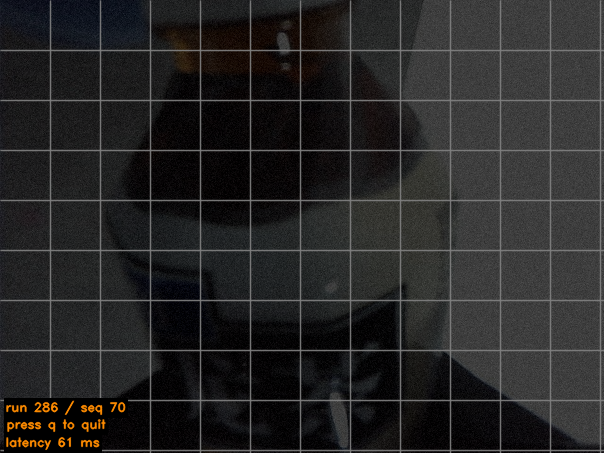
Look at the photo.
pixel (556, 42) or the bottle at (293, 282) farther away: pixel (556, 42)
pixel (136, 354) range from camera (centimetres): 35.0
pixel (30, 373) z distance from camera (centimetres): 25.8
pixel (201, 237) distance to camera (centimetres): 4.8
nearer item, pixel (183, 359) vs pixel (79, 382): pixel (183, 359)
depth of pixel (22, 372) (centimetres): 25.1
